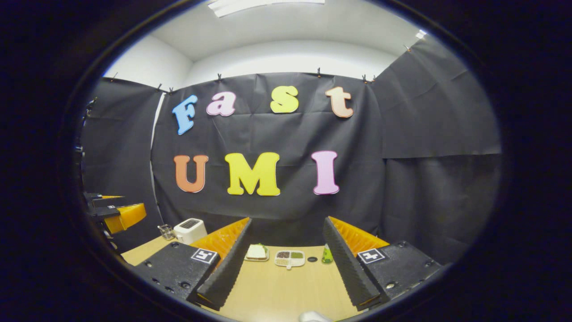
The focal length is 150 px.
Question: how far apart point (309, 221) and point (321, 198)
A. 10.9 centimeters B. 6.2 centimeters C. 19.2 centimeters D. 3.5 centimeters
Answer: C

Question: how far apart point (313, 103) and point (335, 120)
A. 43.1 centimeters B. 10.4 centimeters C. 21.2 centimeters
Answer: C

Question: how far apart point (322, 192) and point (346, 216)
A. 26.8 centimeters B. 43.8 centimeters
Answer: A

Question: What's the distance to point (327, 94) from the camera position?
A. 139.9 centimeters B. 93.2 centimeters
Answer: B

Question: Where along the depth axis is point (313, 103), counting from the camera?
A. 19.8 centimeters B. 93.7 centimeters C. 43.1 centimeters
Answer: B

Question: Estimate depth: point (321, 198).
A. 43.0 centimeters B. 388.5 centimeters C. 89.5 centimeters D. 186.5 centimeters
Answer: C

